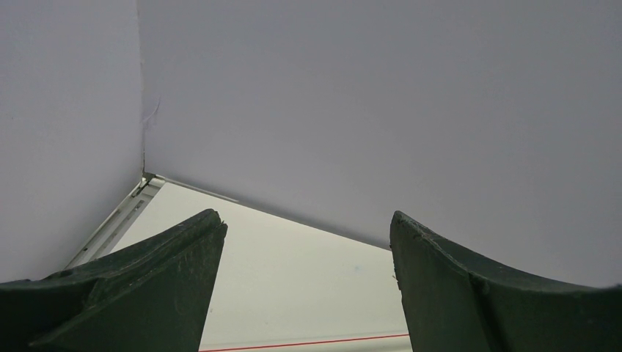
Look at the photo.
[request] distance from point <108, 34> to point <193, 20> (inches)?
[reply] 4.7 in
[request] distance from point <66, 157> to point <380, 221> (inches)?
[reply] 22.0 in
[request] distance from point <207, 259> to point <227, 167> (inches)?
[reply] 21.6 in
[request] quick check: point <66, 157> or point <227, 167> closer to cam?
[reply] point <66, 157>
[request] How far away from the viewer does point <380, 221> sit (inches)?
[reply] 27.0 in
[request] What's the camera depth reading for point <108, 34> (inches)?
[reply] 17.4 in
